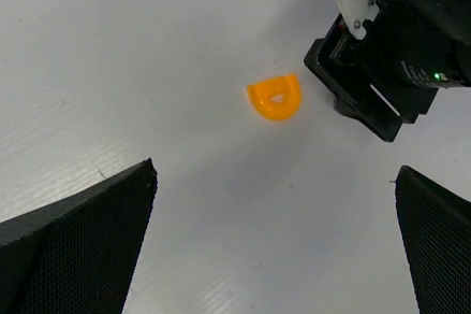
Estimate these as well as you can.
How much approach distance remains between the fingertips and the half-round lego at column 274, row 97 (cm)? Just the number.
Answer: 18.5
